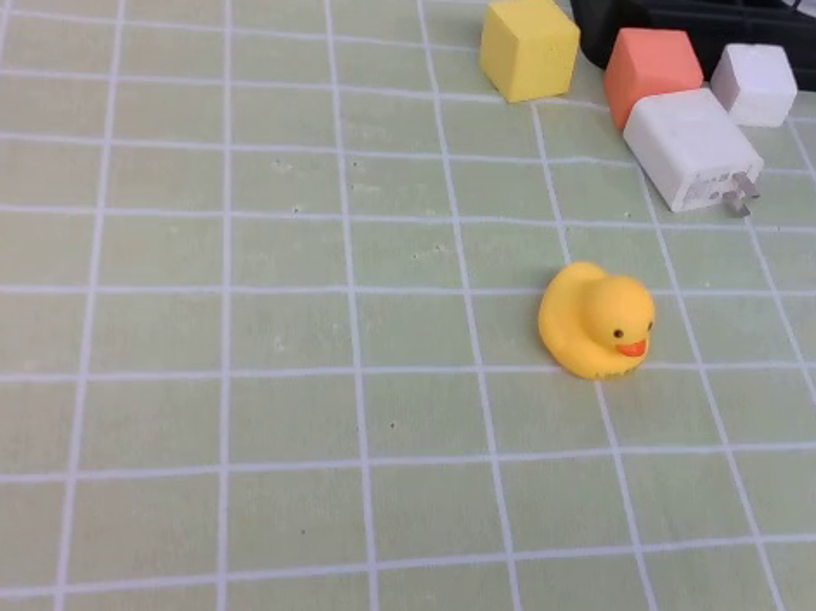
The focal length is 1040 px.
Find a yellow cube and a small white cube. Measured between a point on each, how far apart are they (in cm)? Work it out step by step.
Yellow cube: at (527, 47), depth ~ 49.9 cm
Small white cube: at (754, 82), depth ~ 53.6 cm
Gap across the image ~ 11.6 cm
Depth gap = 53.6 - 49.9 = 3.7 cm
Distance = sqrt(gap across the image**2 + depth gap**2) = sqrt(11.6**2 + 3.7**2) = 12.2 cm
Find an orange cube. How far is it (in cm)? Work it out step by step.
Pixel: (652, 71)
Opposite edges: (605, 87), (690, 43)
Size in pixels = sqrt((690 - 605)**2 + (87 - 43)**2) = 96 px
Actual size ~ 4.7 cm
Distance = focal length * actual size / size in pixels = 1040 * 4.7 / 96 = 50.9 cm
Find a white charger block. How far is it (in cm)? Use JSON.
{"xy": [690, 149], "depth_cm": 48.7}
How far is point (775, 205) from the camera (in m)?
0.519
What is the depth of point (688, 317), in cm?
45.9
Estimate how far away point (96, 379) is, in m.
0.376
